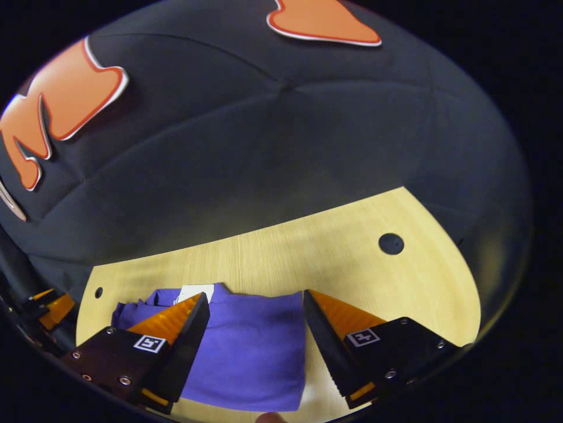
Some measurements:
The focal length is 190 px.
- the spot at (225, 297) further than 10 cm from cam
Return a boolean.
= True
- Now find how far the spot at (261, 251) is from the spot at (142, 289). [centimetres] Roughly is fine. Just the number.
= 34
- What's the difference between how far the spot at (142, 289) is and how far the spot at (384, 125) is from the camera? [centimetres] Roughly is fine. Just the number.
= 10
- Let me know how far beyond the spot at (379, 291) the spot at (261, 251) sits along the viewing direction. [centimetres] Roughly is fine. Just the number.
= 13
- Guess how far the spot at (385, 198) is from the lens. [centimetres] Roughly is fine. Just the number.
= 43
